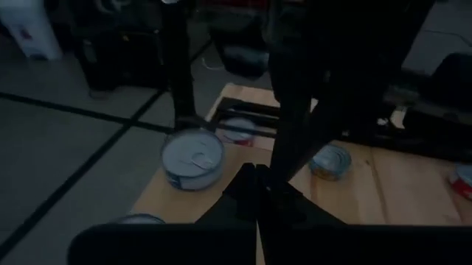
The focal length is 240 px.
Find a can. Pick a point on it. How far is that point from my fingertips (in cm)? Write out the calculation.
Where the fingertips would meet: at (259, 176), depth ≈ 11.0 cm
Can: at (192, 155), depth ≈ 31.2 cm
Forward = object depth - fingertip depth = 31.2 - 11.0 = 20.2 cm
Right of the fingertips ≈ -6.8 cm
Down from the fingertips ≈ 0.8 cm
Total distance = √(forward² + right² + down²) = √(20.2² + (-6.8)² + 0.8²) = 21.3 cm
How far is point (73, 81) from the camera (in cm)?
249.1
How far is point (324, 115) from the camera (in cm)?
13.8
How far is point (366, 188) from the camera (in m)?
0.498
